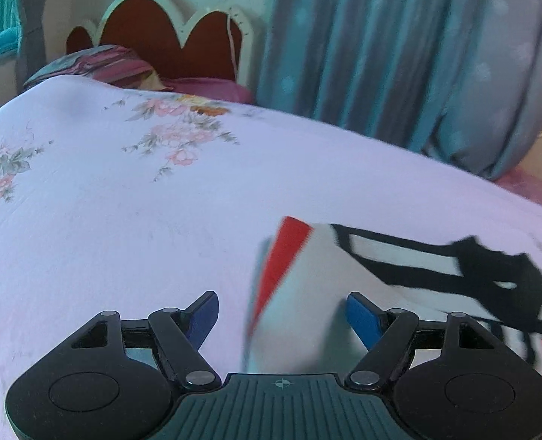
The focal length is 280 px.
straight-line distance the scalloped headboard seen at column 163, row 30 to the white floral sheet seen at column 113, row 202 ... 151.1 cm
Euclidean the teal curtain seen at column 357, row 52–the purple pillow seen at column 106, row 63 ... 113.5 cm
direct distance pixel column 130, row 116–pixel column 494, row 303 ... 45.0 cm
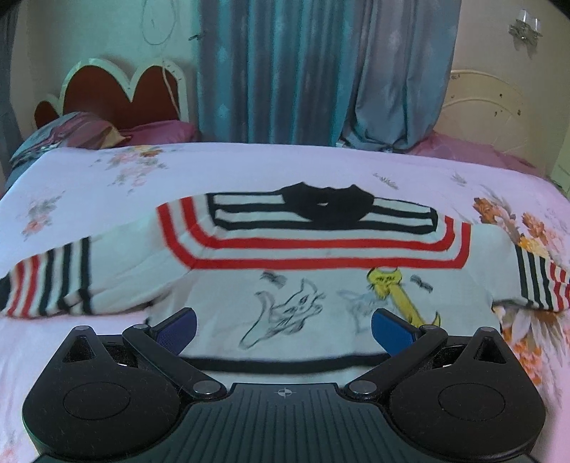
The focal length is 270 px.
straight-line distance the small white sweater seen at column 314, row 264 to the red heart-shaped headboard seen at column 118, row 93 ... 177.8 cm
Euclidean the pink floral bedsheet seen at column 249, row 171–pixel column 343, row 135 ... 119.4 cm
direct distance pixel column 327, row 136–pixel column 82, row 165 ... 138.2 cm
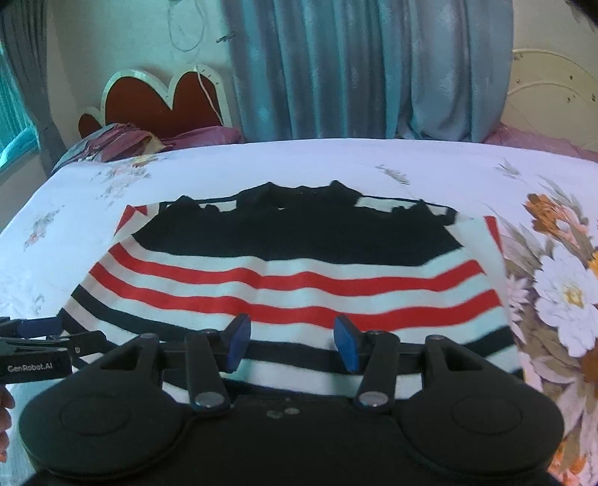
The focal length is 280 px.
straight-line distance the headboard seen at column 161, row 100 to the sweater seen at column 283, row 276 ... 178.1 cm
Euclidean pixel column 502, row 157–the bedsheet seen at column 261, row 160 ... 45.2 cm
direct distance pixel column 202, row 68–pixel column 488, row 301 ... 173.1 cm
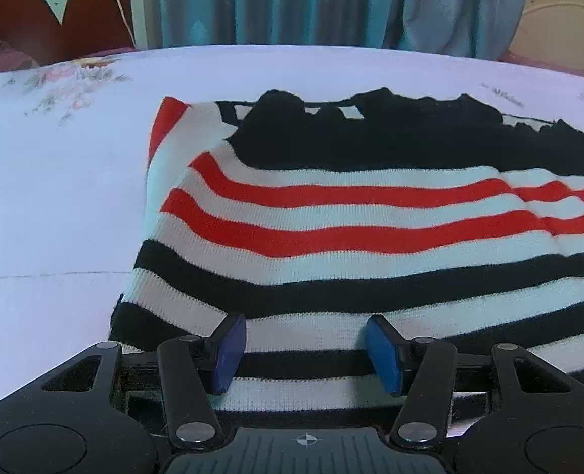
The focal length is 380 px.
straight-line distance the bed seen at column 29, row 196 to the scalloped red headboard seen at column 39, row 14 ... 157.8 cm
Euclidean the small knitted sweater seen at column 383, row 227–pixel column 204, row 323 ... 10.4 cm
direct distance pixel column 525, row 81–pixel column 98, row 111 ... 55.8 cm
